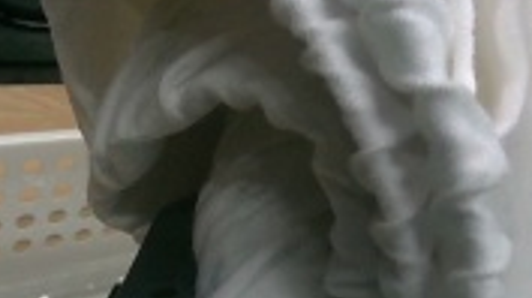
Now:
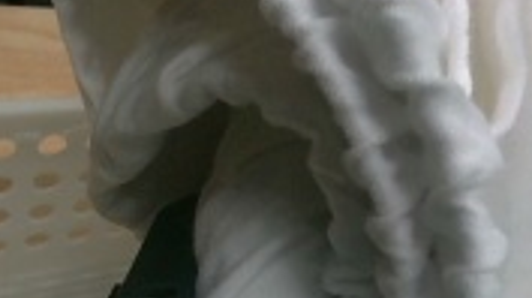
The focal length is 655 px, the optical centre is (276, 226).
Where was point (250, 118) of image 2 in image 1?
on the gripper
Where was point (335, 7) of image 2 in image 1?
moved
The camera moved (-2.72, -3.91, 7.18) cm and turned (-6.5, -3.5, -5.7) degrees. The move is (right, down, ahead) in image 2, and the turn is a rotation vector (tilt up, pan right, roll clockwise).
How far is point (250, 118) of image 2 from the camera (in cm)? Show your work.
Match in image 1: it moves with the camera, so can't triangulate
Estimated depth ~ 8.6 cm
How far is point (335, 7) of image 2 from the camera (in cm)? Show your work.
Match in image 1: it moved, so can't triangulate
Estimated depth ~ 6.1 cm
